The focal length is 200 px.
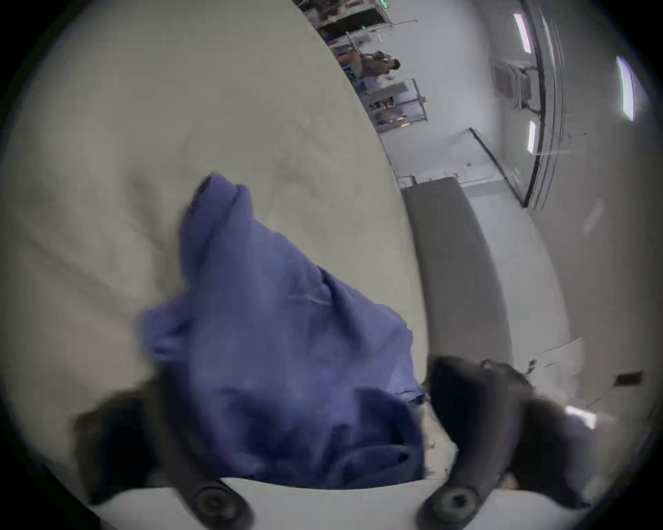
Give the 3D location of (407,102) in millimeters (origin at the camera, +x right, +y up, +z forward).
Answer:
(2607, 5595, 4867)

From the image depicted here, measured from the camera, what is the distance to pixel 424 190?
139.8 centimetres

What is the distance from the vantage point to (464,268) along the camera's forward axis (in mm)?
1005

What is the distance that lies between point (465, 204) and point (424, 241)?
1.443 ft

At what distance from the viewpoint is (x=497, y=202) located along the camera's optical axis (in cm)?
585.2

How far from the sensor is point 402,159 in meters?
6.94

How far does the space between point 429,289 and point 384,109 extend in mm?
7135

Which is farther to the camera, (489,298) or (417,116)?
(417,116)

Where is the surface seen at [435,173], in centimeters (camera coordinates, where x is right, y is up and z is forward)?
(448.0, 398.5, 713.8)

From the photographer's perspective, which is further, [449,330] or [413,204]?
[413,204]

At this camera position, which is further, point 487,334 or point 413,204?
point 413,204

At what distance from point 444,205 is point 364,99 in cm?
557.2

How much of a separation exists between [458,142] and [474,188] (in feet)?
6.37

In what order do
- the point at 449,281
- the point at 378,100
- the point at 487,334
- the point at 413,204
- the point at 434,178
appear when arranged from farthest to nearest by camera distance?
the point at 434,178 > the point at 378,100 > the point at 413,204 > the point at 449,281 > the point at 487,334

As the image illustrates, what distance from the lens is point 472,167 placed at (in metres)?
6.25

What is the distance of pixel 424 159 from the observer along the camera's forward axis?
6.77 m

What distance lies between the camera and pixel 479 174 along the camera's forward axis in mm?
5986

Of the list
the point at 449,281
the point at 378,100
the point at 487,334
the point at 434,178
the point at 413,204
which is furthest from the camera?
the point at 434,178

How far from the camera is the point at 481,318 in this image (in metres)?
0.84

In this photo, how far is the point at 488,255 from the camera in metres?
0.95

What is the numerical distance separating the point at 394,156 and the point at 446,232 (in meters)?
7.29

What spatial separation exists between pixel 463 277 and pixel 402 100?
23.270 ft

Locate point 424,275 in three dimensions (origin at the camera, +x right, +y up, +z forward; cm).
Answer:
(56.9, -6.1, 112.7)
